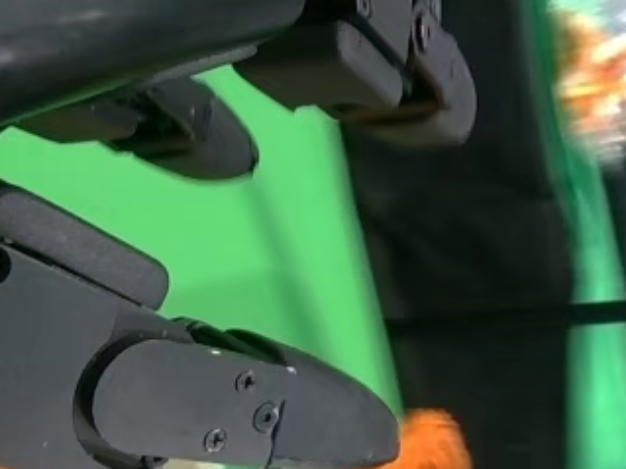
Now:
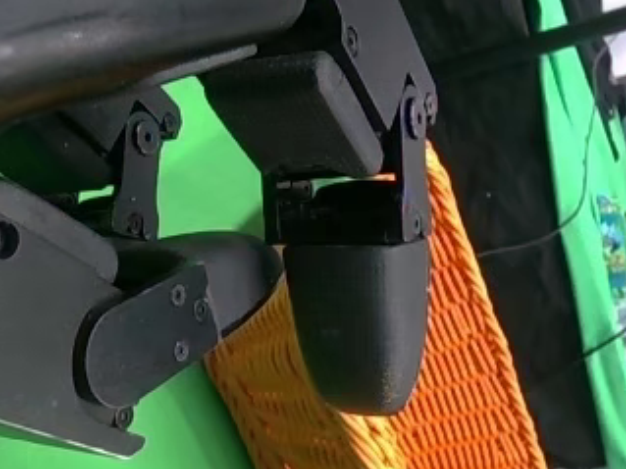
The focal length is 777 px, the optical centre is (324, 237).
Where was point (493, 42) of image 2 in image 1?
[538, 303]
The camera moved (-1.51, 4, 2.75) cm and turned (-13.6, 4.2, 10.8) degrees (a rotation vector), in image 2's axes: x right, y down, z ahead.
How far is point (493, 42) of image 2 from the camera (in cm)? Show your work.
Same point in image 1: (538, 303)
Lens distortion: small
With the camera's turn undone = (538, 303) rotated by (13.6, -4.2, -10.8) degrees = (472, 83)
Disparity in y = 83 - 42 = 41 px
Pixels from centre = 83 - 237 = -154 px
Depth = (focal length * move down - pixels from centre * move ahead) / disparity = (777 * 4 - (-154) * 2.75) / 41 = (3108 - (-423.5)) / 41 = 3531.5 / 41 = 86.1 cm
